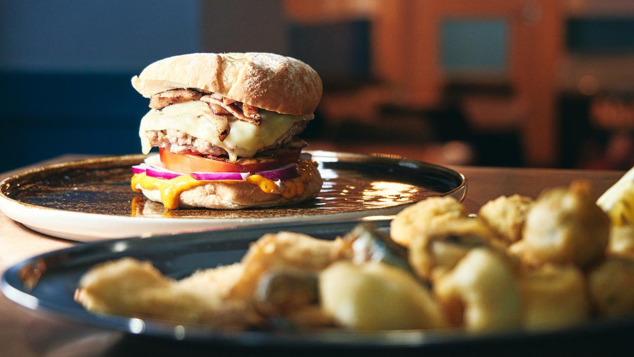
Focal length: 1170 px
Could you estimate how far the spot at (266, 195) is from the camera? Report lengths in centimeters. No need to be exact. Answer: 69 cm
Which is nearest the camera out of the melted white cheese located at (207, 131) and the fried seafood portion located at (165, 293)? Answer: the fried seafood portion
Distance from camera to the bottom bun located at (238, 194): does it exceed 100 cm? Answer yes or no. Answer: no
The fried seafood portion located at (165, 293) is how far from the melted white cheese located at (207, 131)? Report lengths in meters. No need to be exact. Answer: 0.26 m
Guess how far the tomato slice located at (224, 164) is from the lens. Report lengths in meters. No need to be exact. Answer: 0.69 m
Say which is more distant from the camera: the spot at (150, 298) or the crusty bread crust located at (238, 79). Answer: the crusty bread crust located at (238, 79)
